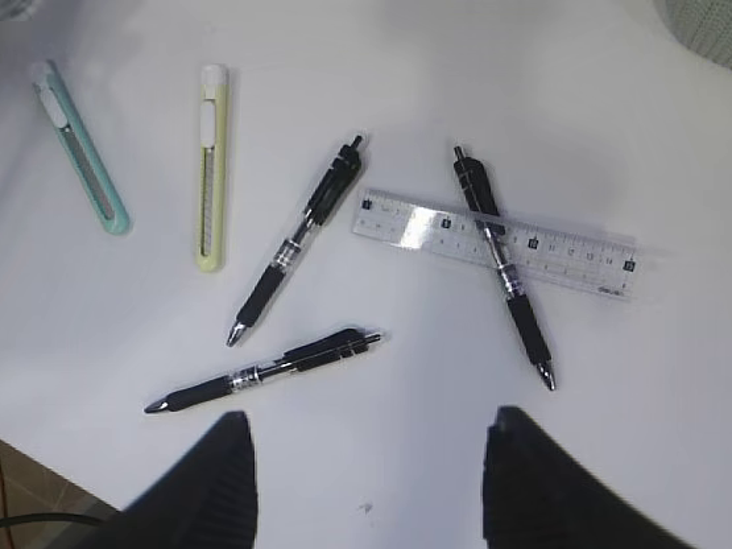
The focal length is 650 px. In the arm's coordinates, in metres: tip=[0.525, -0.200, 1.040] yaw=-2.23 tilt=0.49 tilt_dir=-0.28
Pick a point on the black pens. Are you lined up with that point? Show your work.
Black pens: at (297, 238)
Where the gripper would land: (442, 347)
Offset right in the picture ≈ -0.086 m
Offset up in the picture ≈ 0.065 m
Picture right, in the arm's axes = (cos(yaw), sin(yaw)) = (cos(-2.23), sin(-2.23)) = (-0.612, -0.790)
Picture up, in the arm's axes = (-sin(yaw), cos(yaw)) = (0.790, -0.612)
Move = offset right × picture right + offset up × picture up = -0.086 × (-0.612, -0.790) + 0.065 × (0.790, -0.612) = (0.104, 0.028) m
Goal = tip + move = (0.525, -0.200) + (0.104, 0.028) = (0.629, -0.172) m
Length of the move = √(0.104² + 0.028²) = 0.108 m
Lined up (within 0.02 m)? 0.108 ≥ 0.02, so no
